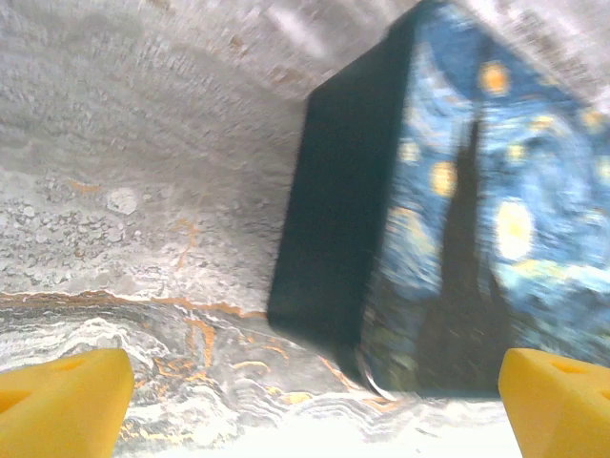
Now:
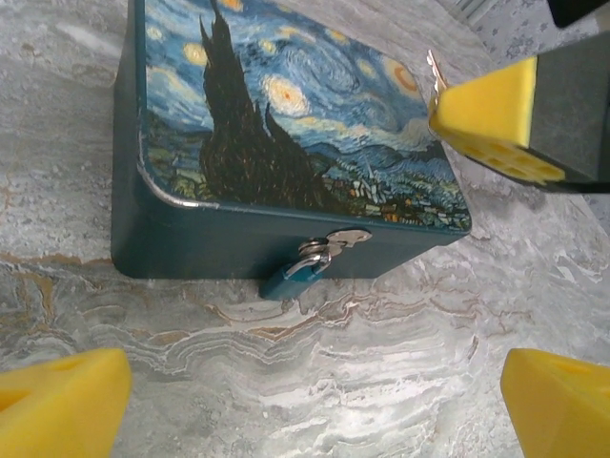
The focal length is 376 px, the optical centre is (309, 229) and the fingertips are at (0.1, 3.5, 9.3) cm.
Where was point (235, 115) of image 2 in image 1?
[462, 270]
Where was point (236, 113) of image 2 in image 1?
[463, 266]
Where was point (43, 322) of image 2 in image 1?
[201, 371]
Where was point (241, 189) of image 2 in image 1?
[441, 371]
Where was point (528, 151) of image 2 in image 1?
out of view
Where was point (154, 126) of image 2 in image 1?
[383, 296]
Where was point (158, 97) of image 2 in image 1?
[394, 254]
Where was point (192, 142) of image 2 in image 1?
[412, 314]
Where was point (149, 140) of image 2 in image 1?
[376, 320]
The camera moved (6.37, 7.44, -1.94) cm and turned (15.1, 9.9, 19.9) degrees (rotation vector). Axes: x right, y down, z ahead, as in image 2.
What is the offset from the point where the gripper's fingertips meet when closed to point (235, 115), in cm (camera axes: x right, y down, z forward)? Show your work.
Match in image 1: (462, 270)
Lens distortion: small
With the camera's turn undone = (462, 270) rotated by (-15.1, -9.9, -19.9) degrees = (418, 324)
Parallax in y = 324 - 115 = 209 px
Pixels from centre = 324 - 229 = 95 px
Depth = (focal length × move down - pixels from centre × move ahead) / parallax = (376 × 7.44 - 95 × (-1.94)) / 209 = (2797.44 - (-184.3)) / 209 = 2981.74 / 209 = 14.3 cm
Right of the camera = (x - centre x) × depth / focal length = (235 - 309) × 14.3 / 376 = -2.8 cm
Down from the camera = (y - centre y) × depth / focal length = (115 - 229) × 14.3 / 376 = -4.3 cm
From the fingertips = (right, down, depth) - fingertips = (-2.8, -4.3, 14.3) - (0.1, 3.5, 9.3) = (-2.9, -7.8, 5.0) cm
Between the fingers? no
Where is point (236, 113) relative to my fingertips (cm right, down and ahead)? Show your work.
Match in image 1: (463, 266)
Lens distortion: small
With the camera's turn undone = (463, 266) rotated by (-15.1, -9.9, -19.9) degrees = (417, 320)
Parallax in y = 320 - 113 = 207 px
Pixels from centre = 320 - 229 = 91 px
Depth = (focal length × move down - pixels from centre × move ahead) / parallax = (376 × 7.44 - 91 × (-1.94)) / 207 = (2797.44 - (-176.54)) / 207 = 2973.98 / 207 = 14.4 cm
Right of the camera = (x - centre x) × depth / focal length = (236 - 309) × 14.4 / 376 = -2.8 cm
Down from the camera = (y - centre y) × depth / focal length = (113 - 229) × 14.4 / 376 = -4.4 cm
From the fingertips = (right, down, depth) - fingertips = (-2.8, -4.4, 14.4) - (0.1, 3.5, 9.3) = (-2.9, -7.9, 5.1) cm
Between the fingers? no
